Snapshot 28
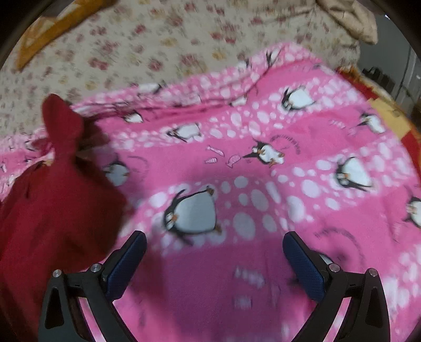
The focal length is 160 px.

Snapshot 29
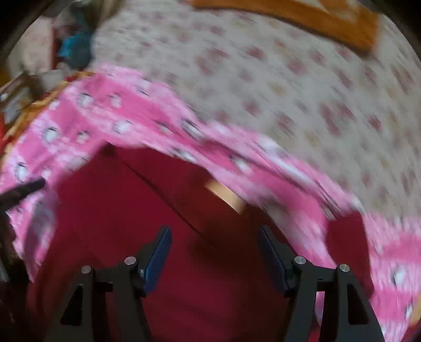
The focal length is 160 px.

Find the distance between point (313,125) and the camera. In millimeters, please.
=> The depth is 225 millimeters.
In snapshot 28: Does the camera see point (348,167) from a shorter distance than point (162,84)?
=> Yes
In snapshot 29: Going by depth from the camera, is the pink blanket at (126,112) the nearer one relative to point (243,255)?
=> No
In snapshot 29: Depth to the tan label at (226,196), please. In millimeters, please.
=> It's about 237 millimeters away.
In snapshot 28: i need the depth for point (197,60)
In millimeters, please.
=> It's about 232 millimeters away.
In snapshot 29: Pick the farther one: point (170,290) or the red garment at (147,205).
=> The red garment at (147,205) is deeper.
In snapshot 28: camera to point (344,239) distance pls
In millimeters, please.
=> 88 millimeters, roughly.
